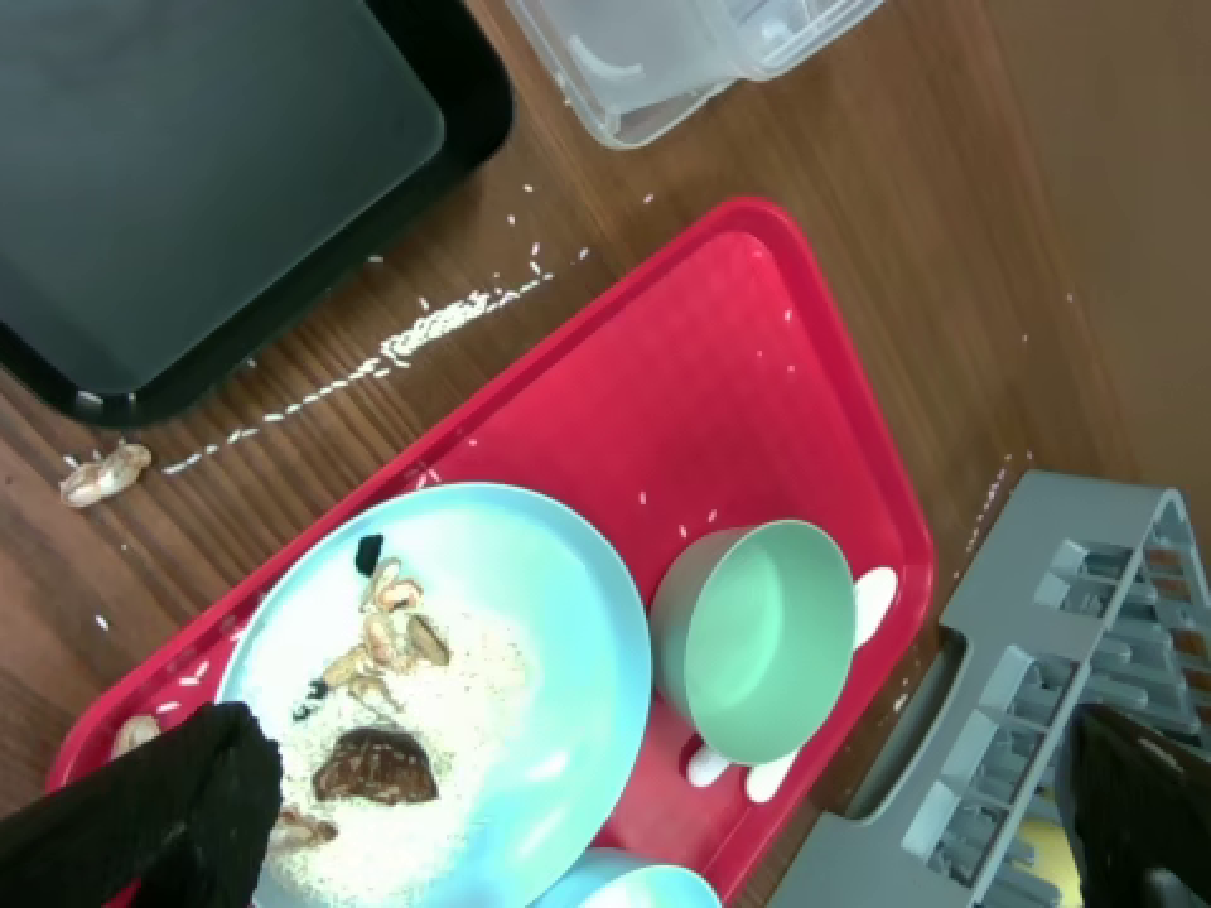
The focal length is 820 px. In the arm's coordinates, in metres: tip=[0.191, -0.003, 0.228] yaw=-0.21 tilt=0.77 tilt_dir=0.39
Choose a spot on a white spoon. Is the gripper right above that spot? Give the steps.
White spoon: pixel (876, 583)
Where the gripper would land: (229, 519)
Gap right in the picture ~ 0.351 m
Gap up in the picture ~ -0.063 m
Picture right, in the arm's axes = (cos(yaw), sin(yaw)) = (cos(-0.21), sin(-0.21)) = (0.978, -0.208)
Picture up, in the arm's axes = (-sin(yaw), cos(yaw)) = (0.208, 0.978)
Move = gap right * picture right + gap up * picture up = 0.351 * (0.978, -0.208) + (-0.063) * (0.208, 0.978) = (0.330, -0.135) m
New position = tip + move = (0.191, -0.003) + (0.330, -0.135) = (0.521, -0.138) m
Distance to move = sqrt(0.330**2 + (-0.135)**2) = 0.357 m
Lined up (within 0.02 m)? 0.357 >= 0.02, so no
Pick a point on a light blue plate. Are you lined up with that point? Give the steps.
Light blue plate: pixel (495, 546)
Where the gripper would land: (229, 519)
Gap right in the picture ~ 0.097 m
Gap up in the picture ~ -0.016 m
Picture right, in the arm's axes = (cos(yaw), sin(yaw)) = (cos(-0.21), sin(-0.21)) = (0.978, -0.208)
Picture up, in the arm's axes = (-sin(yaw), cos(yaw)) = (0.208, 0.978)
Move = gap right * picture right + gap up * picture up = 0.097 * (0.978, -0.208) + (-0.016) * (0.208, 0.978) = (0.092, -0.036) m
New position = tip + move = (0.191, -0.003) + (0.092, -0.036) = (0.283, -0.039) m
Distance to move = sqrt(0.092**2 + (-0.036)**2) = 0.099 m
Lined up (within 0.02 m)? 0.099 >= 0.02, so no
